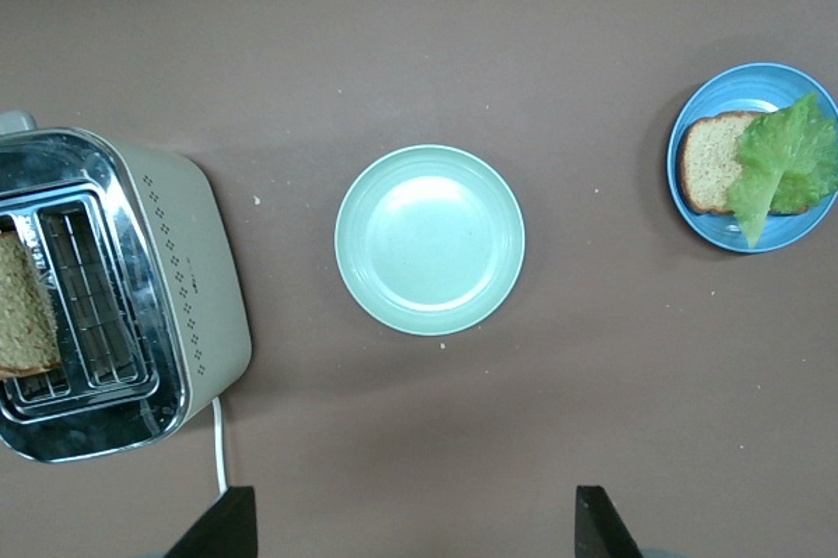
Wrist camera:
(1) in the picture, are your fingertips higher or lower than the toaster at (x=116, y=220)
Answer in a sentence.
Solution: In the picture, the fingertips appear lower than the toaster at (x=116, y=220).
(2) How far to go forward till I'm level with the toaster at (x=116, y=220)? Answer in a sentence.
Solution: The approach depth from the fingertips to the toaster is about 240 millimetres.
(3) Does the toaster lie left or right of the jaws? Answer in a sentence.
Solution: To grasp the toaster, the jaws have to slide left.
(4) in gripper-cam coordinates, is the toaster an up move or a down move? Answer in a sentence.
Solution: For the jaws to point directly at the toaster, the camera frame direction is up.
